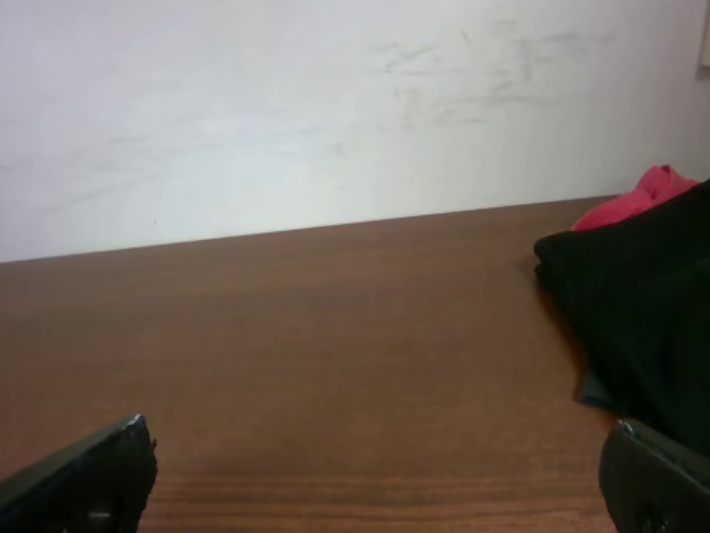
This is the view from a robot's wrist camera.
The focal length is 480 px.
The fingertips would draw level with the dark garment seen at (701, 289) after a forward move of 0.245 m.
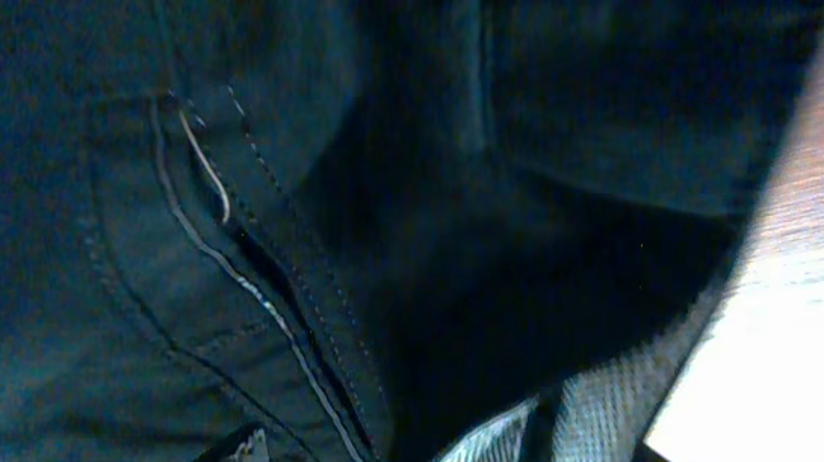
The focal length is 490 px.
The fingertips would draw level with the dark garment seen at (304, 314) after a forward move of 0.088 m.
